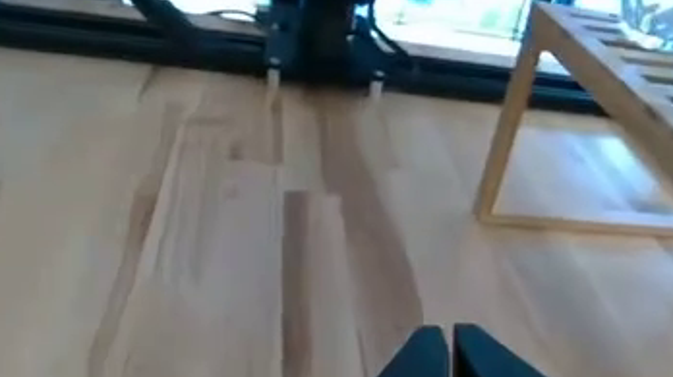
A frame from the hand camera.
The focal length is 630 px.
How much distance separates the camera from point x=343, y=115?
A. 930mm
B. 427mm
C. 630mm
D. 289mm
C.

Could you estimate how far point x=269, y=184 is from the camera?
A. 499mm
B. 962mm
A.

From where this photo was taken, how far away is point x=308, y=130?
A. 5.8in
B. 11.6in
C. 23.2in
C.

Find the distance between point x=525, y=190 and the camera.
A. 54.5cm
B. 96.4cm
A.

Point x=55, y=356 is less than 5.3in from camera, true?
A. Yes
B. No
B.

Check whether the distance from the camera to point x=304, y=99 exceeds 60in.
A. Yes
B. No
B.

